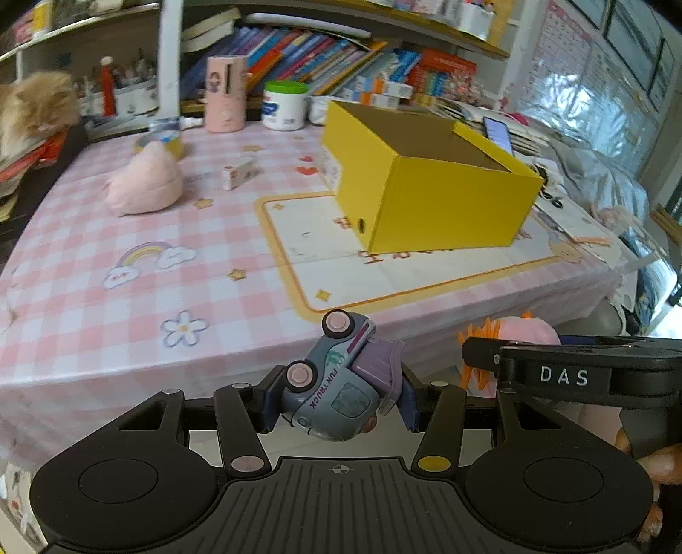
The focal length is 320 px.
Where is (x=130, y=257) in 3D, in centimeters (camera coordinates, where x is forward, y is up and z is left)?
(28.0, 3.9, 22.3)

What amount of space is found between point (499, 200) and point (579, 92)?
1760mm

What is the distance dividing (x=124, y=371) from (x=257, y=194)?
0.28 metres

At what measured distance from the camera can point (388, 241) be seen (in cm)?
33.9

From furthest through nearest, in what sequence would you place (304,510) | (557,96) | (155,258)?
(557,96), (155,258), (304,510)

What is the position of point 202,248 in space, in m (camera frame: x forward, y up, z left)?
(0.307, 0.048, 0.146)

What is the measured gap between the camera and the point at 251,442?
68 mm

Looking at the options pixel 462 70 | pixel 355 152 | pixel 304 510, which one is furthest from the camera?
pixel 462 70

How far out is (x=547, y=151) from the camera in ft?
3.52

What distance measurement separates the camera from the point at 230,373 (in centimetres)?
24.3

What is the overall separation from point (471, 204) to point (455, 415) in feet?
1.02

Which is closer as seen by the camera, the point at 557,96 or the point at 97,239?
the point at 97,239

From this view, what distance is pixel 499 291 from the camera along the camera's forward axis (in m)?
0.35

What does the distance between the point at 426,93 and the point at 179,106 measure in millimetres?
707

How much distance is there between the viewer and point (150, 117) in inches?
23.74

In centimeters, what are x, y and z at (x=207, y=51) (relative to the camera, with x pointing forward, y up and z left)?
(52.4, 55.7, 31.1)

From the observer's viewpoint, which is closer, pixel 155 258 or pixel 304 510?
pixel 304 510

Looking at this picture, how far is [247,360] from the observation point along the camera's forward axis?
0.24 m

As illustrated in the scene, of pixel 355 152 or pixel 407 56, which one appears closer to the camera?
pixel 355 152

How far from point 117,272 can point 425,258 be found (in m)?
0.34

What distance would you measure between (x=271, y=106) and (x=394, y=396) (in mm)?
624

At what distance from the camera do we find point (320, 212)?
388 millimetres

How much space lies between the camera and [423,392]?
0.339 feet
